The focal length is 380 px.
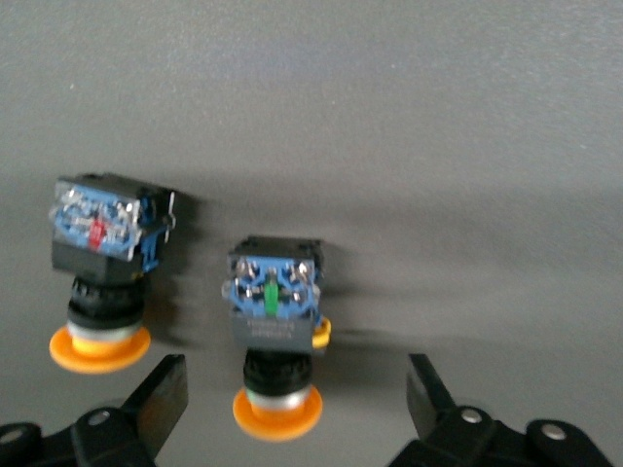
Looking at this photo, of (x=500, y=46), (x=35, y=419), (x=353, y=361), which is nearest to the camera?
(x=500, y=46)

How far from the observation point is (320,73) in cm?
14.5

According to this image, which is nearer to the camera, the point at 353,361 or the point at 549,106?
the point at 549,106

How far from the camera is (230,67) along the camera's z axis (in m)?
0.148

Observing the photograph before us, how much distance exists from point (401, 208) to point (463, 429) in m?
0.085

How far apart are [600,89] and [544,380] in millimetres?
125

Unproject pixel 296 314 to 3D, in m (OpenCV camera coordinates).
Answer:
(-0.007, 0.031, 0.145)

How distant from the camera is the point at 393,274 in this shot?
6.49 inches

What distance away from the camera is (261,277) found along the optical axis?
0.470 ft

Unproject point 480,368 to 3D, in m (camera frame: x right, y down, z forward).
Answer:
(0.077, 0.062, 0.173)

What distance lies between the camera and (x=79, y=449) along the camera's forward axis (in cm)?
9.3

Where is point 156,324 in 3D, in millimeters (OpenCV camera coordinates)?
(-78, 44, 186)

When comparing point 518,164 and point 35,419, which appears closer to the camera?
point 518,164

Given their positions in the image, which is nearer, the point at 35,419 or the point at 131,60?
the point at 131,60

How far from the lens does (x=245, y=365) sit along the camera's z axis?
0.158 m

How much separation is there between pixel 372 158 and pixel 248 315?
7.9 cm

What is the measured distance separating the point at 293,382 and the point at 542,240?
0.385ft

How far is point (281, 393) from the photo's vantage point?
15.2cm

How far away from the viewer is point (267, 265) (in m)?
0.142

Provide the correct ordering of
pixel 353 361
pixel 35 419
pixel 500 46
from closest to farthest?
pixel 500 46 < pixel 353 361 < pixel 35 419

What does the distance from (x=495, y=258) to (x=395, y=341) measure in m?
0.058

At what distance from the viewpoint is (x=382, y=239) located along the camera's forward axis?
0.528 ft
